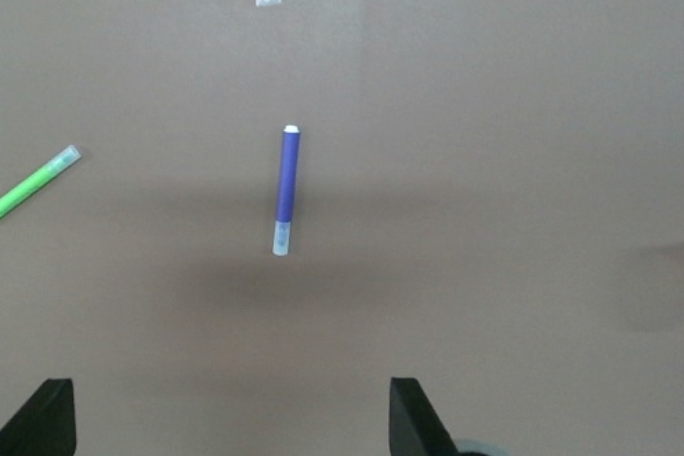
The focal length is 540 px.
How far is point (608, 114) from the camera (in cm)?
51.2
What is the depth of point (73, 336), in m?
0.59
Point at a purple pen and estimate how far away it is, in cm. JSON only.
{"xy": [292, 133], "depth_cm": 52.3}
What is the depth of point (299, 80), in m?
0.52
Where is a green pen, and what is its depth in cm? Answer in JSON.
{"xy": [71, 155], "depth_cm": 54.7}
